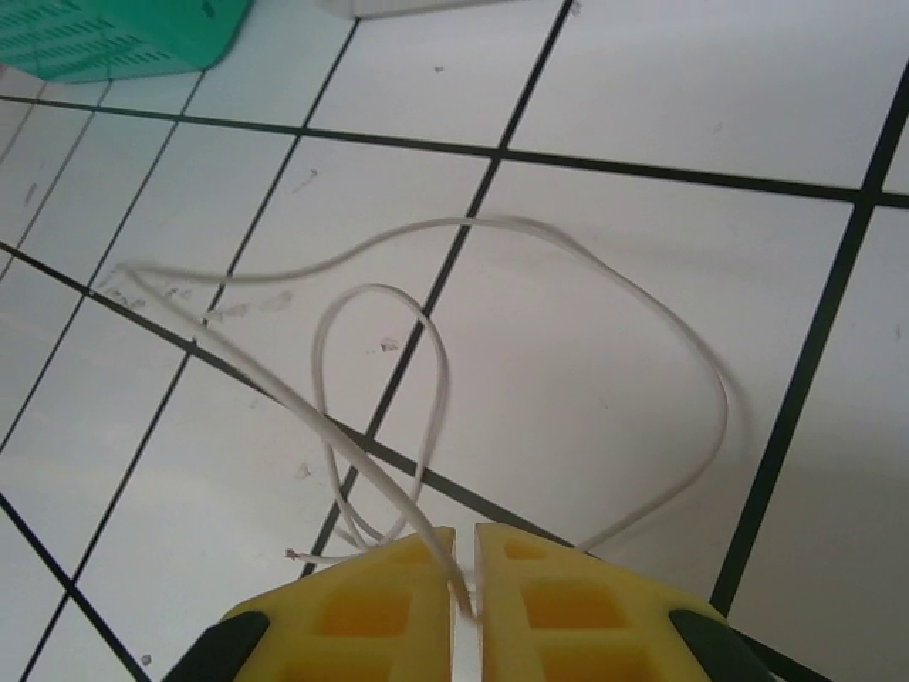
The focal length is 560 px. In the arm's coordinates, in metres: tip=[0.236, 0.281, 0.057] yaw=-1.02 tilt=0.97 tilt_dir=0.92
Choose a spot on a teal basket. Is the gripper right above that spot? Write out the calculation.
Teal basket: pixel (71, 41)
Spot straight below the gripper: (559, 564)
Gap right in the picture ~ -0.218 m
Gap up in the picture ~ 0.254 m
Picture right, in the arm's axes = (cos(yaw), sin(yaw)) = (cos(-1.02), sin(-1.02)) = (0.523, -0.852)
Picture up, in the arm's axes = (-sin(yaw), cos(yaw)) = (0.852, 0.523)
Move = gap right * picture right + gap up * picture up = -0.218 * (0.523, -0.852) + 0.254 * (0.852, 0.523) = (0.102, 0.319) m
New position = tip + move = (0.236, 0.281) + (0.102, 0.319) = (0.338, 0.600) m
Distance to move = sqrt(0.102**2 + 0.319**2) = 0.335 m
Lined up (within 0.02 m)? 0.335 >= 0.02, so no
